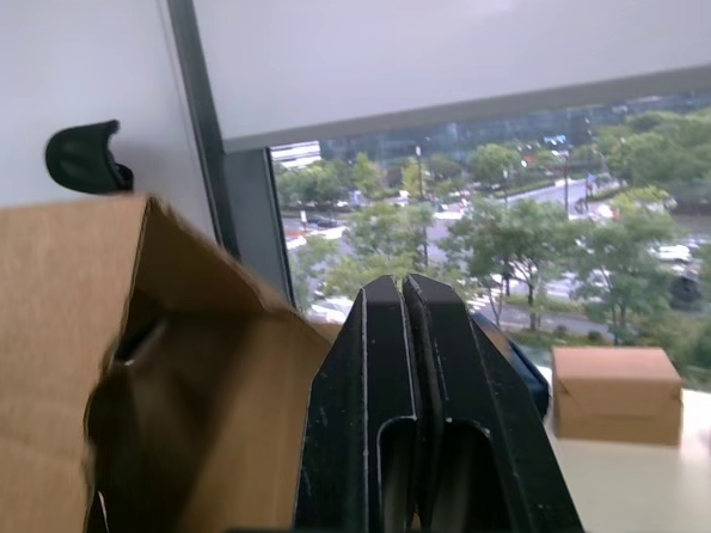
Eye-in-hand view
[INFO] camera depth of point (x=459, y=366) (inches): 3
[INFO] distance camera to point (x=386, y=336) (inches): 3
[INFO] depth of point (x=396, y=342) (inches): 3
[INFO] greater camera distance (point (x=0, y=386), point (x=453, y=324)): point (x=0, y=386)
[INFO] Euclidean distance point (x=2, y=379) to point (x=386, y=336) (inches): 4
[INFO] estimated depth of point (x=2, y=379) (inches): 4
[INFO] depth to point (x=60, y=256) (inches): 4
